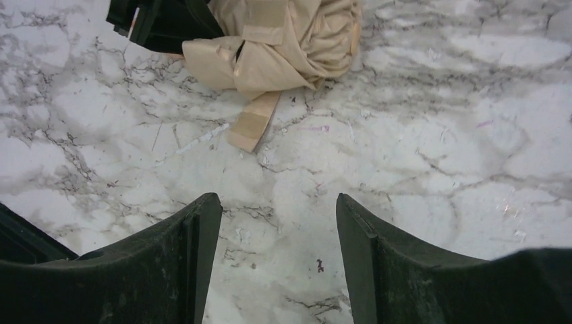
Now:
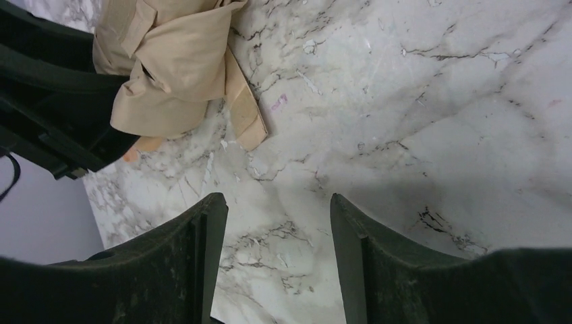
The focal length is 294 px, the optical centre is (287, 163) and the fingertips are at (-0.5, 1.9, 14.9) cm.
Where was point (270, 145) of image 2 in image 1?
[293, 149]
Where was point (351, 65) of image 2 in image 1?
[385, 139]
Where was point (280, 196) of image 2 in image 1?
[275, 187]
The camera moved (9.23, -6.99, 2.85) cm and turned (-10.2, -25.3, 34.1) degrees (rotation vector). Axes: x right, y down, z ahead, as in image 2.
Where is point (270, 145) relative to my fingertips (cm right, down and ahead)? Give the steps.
Same point in image 1: (293, 149)
Lens distortion: small
Without the rotation = (293, 149) rotated by (10.2, 25.3, -34.1) degrees = (400, 51)
Shift in x = 400 - 270 = 130 px
Pixels from centre = 400 - 287 = 113 px
Depth = (focal length · move right - pixels from centre · move ahead) / shift = (294 · 9.23 - 113 · 2.85) / 130 = (2713.62 - 322.05) / 130 = 2391.57 / 130 = 18.4 cm
Right of the camera = (x - centre x) · depth / focal length = (270 - 287) · 18.4 / 294 = -1.1 cm
Down from the camera = (y - centre y) · depth / focal length = (145 - 163) · 18.4 / 294 = -1.1 cm
Offset = (right, down, depth) - fingertips = (-1.1, -1.1, 18.4) - (-0.5, 1.9, 14.9) = (-0.6, -3.0, 3.5) cm
Between the fingers? no
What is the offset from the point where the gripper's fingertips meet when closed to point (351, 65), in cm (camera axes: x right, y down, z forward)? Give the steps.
Same point in image 1: (385, 139)
Lens distortion: small
Without the rotation = (385, 139) rotated by (10.2, 25.3, -34.1) degrees = (505, -44)
Shift in x = 505 - 351 = 154 px
Pixels from centre = 505 - 287 = 218 px
Depth = (focal length · move right - pixels from centre · move ahead) / shift = (294 · 9.23 - 218 · 2.85) / 154 = (2713.62 - 621.3) / 154 = 2092.32 / 154 = 13.6 cm
Right of the camera = (x - centre x) · depth / focal length = (351 - 287) · 13.6 / 294 = 3.0 cm
Down from the camera = (y - centre y) · depth / focal length = (65 - 163) · 13.6 / 294 = -4.5 cm
Offset = (right, down, depth) - fingertips = (3.0, -4.5, 13.6) - (-0.5, 1.9, 14.9) = (3.5, -6.4, -1.3) cm
Between the fingers? no
